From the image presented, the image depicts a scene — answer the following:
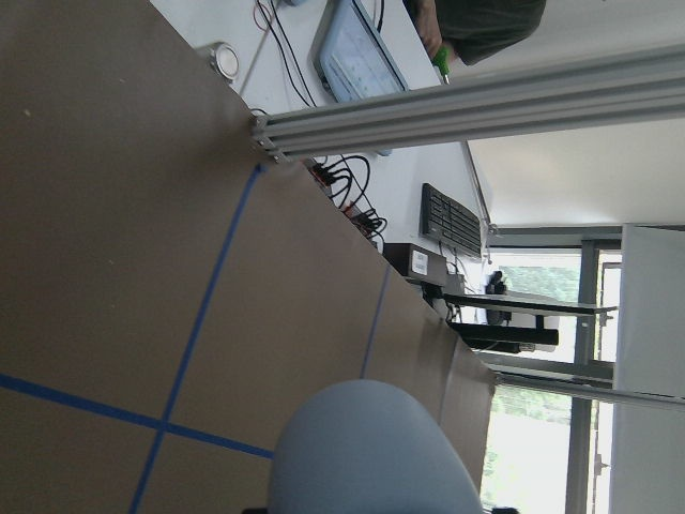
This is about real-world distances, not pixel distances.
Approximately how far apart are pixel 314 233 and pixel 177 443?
36.0 centimetres

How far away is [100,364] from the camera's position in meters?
0.497

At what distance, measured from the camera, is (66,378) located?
1.541ft

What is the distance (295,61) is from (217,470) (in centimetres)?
68.7

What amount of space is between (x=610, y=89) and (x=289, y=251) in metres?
0.454

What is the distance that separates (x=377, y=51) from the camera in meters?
1.118

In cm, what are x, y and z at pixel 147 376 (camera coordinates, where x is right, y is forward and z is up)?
(-21.3, 54.1, -12.8)

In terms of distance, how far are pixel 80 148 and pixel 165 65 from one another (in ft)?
0.469

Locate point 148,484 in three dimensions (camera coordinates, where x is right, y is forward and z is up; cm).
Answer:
(-21.3, 54.4, -24.7)

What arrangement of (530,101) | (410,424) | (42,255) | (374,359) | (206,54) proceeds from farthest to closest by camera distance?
(374,359), (206,54), (530,101), (42,255), (410,424)

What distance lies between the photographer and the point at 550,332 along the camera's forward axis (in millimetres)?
1236

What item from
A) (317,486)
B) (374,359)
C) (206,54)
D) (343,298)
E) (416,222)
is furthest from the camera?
(416,222)

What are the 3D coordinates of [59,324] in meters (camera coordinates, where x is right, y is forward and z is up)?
(-0.264, 0.463, -0.062)

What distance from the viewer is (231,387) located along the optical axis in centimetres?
64.4

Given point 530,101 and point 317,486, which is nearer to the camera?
point 317,486

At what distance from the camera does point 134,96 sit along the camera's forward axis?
0.523 metres

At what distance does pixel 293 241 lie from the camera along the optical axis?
0.744 metres

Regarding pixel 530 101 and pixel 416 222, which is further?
pixel 416 222

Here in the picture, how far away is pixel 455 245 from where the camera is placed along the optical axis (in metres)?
1.490

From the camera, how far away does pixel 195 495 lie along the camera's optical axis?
0.596m

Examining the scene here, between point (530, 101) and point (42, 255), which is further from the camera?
point (530, 101)

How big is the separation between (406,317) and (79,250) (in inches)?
27.78

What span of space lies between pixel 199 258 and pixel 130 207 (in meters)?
0.107
